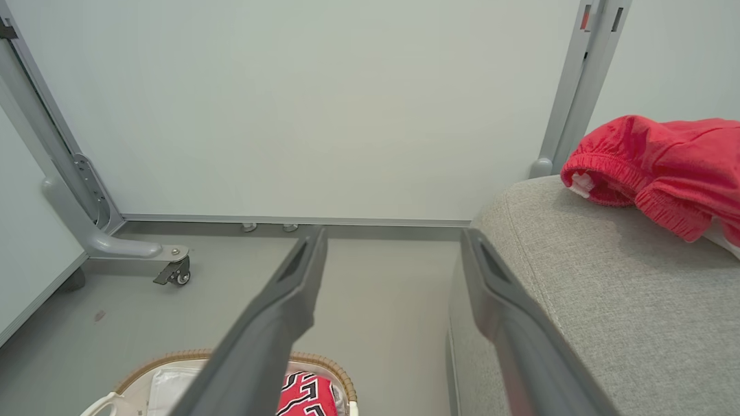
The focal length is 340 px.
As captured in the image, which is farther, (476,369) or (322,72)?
(322,72)

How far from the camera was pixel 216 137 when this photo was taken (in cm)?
67.9

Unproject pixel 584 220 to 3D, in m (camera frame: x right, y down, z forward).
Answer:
(0.204, 0.012, 0.310)

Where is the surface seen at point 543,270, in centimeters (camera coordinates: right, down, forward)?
(15.1, 5.4, 28.6)

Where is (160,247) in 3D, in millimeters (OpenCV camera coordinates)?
(-438, 82, 709)

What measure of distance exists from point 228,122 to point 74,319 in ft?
1.65

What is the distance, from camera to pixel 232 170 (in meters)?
0.72

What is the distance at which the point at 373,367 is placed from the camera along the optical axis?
559 millimetres

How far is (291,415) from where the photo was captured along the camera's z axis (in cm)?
36.3

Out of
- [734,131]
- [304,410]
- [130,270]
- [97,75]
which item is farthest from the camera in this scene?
[130,270]

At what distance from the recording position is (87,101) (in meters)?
0.65

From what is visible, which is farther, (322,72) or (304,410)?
(322,72)

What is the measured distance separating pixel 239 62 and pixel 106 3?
0.753 feet

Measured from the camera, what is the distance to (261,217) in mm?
792

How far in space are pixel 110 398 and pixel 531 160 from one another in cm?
75.1

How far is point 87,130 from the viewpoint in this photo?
689 mm

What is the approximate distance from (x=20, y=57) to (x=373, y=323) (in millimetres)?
814

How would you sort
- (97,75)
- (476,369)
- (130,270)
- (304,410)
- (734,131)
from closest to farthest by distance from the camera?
(734,131) < (476,369) < (304,410) < (97,75) < (130,270)

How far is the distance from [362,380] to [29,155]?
2.279 feet

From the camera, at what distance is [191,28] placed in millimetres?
565

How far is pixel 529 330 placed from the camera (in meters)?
0.07

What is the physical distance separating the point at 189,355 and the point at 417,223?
0.50 m

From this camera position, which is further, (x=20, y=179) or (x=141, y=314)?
(x=141, y=314)
